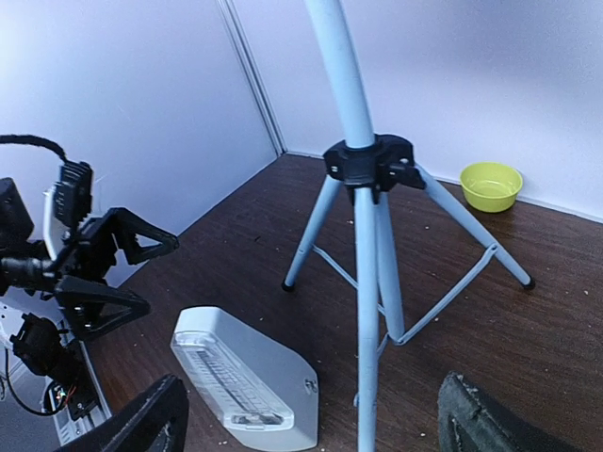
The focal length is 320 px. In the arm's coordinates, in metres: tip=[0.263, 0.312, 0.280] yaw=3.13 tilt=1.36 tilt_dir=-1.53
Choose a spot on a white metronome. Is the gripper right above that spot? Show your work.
White metronome: pixel (258, 386)
Spot straight below the gripper: below the picture
Offset right in the picture ≈ -0.087 m
Offset up in the picture ≈ 0.077 m
Picture right, in the arm's axes = (cos(yaw), sin(yaw)) = (cos(3.13), sin(3.13)) = (-1.000, 0.012)
Picture up, in the arm's axes = (-sin(yaw), cos(yaw)) = (-0.012, -1.000)
Move = offset right · picture right + offset up · picture up = -0.087 · (-1.000, 0.012) + 0.077 · (-0.012, -1.000) = (0.086, -0.078) m
Goal = tip + move = (0.263, 0.312) + (0.086, -0.078) = (0.349, 0.234) m
Length of the move = √(0.086² + (-0.078)²) = 0.116 m
Lined up (within 0.02 m)? 0.116 ≥ 0.02, so no
